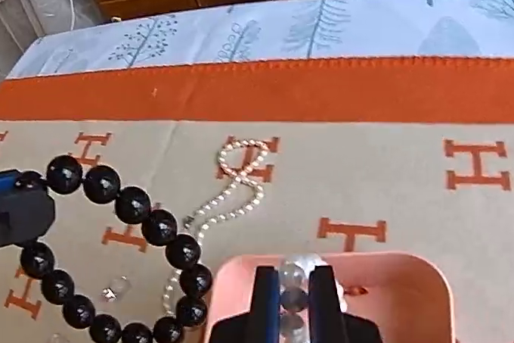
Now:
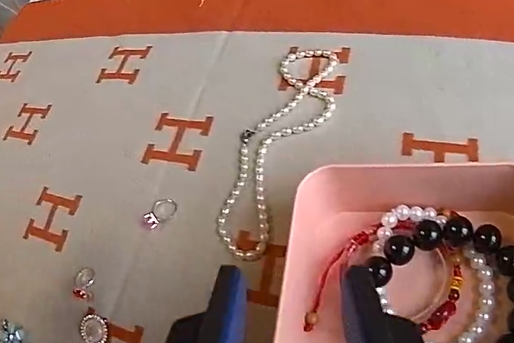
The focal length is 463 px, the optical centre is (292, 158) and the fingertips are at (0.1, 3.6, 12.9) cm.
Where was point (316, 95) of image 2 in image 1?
[247, 184]
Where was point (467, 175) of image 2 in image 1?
[358, 263]
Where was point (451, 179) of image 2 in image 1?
[346, 266]
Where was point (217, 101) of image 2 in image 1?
[164, 189]
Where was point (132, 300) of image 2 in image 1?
out of view
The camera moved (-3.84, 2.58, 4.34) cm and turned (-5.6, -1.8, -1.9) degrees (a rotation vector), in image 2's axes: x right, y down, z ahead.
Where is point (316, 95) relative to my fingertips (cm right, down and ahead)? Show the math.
Same point in image 1: (247, 184)
Lens distortion: small
Corrected for the turn = (247, 184) rotated by (5.6, 1.8, 1.9) degrees = (262, 137)
Disparity in x = 262 − 316 = -54 px
Pixels from centre = 262 − 292 = -30 px
Depth = (focal length × move right − pixels from centre × move ahead) / disparity = (463 × (-3.84) − (-30) × 4.34) / (-54) = (-1777.92 − (-130.2)) / (-54) = -1647.72 / (-54) = 30.5 cm
Right of the camera = (x − centre x) × depth / focal length = (316 − 292) × 30.5 / 463 = 1.6 cm
Down from the camera = (y − centre y) × depth / focal length = (95 − 158) × 30.5 / 463 = -4.2 cm
Offset = (right, down, depth) − fingertips = (1.6, -4.2, 30.5) − (0.1, 3.6, 12.9) = (1.5, -7.8, 17.6) cm
Would closing now pinch that exact spot? no
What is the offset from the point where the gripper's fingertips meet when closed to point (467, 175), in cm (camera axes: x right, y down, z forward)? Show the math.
Same point in image 1: (358, 263)
Lens distortion: too large to triangulate
Estimated depth ≈ 20.5 cm
Right of the camera ≈ 8.2 cm
Down from the camera ≈ 0.8 cm
Offset = (right, down, depth) − fingertips = (8.2, 0.8, 20.5) − (0.1, 3.6, 12.9) = (8.1, -2.8, 7.6) cm
Would closing now pinch that exact spot? no
